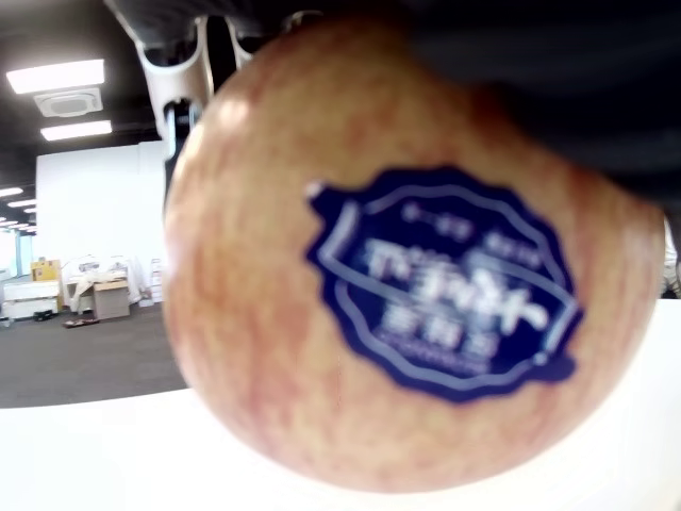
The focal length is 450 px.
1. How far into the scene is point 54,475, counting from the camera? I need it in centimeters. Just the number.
29.2
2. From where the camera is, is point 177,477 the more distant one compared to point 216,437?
no
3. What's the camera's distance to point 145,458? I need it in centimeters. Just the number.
34.9
